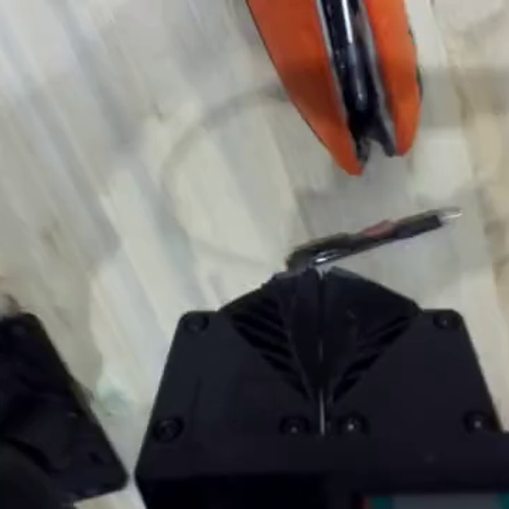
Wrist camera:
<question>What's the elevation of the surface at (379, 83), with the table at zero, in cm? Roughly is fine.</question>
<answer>8</answer>
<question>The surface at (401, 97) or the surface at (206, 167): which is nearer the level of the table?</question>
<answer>surface at (206, 167)</answer>
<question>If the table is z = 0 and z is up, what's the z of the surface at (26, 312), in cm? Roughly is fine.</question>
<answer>0</answer>
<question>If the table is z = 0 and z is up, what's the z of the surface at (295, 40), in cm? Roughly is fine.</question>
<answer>8</answer>
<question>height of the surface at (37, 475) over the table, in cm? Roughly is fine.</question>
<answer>9</answer>
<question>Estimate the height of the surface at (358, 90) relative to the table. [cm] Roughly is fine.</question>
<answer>8</answer>
